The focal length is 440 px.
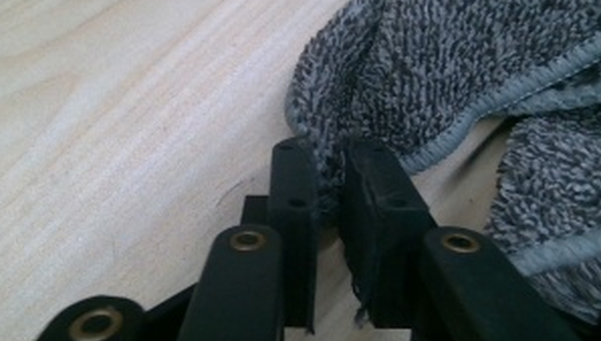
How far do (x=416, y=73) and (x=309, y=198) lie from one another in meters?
0.046

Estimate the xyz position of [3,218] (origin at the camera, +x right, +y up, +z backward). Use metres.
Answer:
(-0.079, -0.013, -0.114)

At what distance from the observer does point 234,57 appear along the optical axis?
12.9 cm

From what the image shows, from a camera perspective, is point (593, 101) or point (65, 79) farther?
point (65, 79)

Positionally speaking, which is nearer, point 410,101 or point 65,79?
point 410,101

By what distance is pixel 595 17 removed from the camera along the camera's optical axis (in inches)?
3.92

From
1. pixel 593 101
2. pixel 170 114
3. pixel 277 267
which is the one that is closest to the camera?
pixel 277 267

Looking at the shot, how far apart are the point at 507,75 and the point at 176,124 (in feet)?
0.284

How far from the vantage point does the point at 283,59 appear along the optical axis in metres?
0.129

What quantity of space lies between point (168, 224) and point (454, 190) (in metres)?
0.072

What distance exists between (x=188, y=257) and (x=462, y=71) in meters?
0.081

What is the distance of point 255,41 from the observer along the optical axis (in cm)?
13.1

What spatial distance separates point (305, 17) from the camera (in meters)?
0.134

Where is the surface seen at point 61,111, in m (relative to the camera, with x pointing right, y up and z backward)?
(-0.069, 0.017, -0.124)

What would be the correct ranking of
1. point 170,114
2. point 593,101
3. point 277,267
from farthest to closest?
point 170,114
point 593,101
point 277,267

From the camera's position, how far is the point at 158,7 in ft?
0.443

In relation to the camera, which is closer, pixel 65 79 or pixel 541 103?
pixel 541 103

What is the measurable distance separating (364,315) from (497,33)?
2.93 inches

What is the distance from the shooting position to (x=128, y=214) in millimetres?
115

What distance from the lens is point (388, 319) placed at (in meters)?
0.079

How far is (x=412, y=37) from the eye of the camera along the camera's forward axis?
10.5cm

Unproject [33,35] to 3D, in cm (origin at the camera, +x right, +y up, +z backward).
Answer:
(-8.3, 4.2, -13.2)

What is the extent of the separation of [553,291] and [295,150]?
6.0cm
